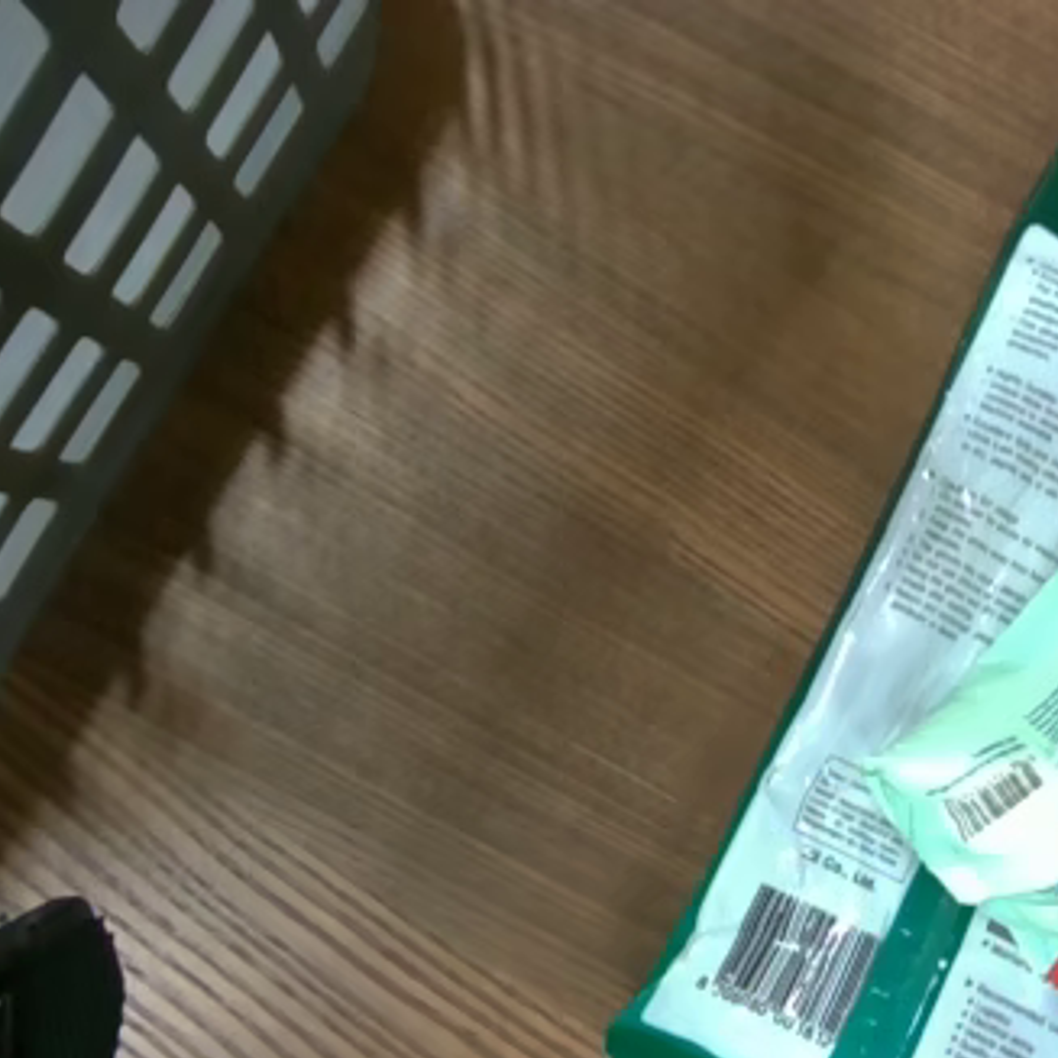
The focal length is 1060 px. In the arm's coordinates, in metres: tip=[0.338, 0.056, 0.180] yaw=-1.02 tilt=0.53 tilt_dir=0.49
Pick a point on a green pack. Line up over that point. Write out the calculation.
Green pack: at (849, 1024)
Going straight down, the gripper lands at: (642, 761)
Gap right in the picture ≈ 0.054 m
Gap up in the picture ≈ -0.066 m
Picture right, in the arm's axes = (cos(yaw), sin(yaw)) = (cos(-1.02), sin(-1.02)) = (0.523, -0.852)
Picture up, in the arm's axes = (-sin(yaw), cos(yaw)) = (0.852, 0.523)
Move = gap right · picture right + gap up · picture up = 0.054 · (0.523, -0.852) + (-0.066) · (0.852, 0.523) = (-0.028, -0.081) m
Target = tip + move = (0.338, 0.056) + (-0.028, -0.081) = (0.310, -0.025) m
Length of the move = √((-0.028)² + (-0.081)²) = 0.086 m
Lined up before the move (within 0.02 m)? 0.086 ≥ 0.02, so no
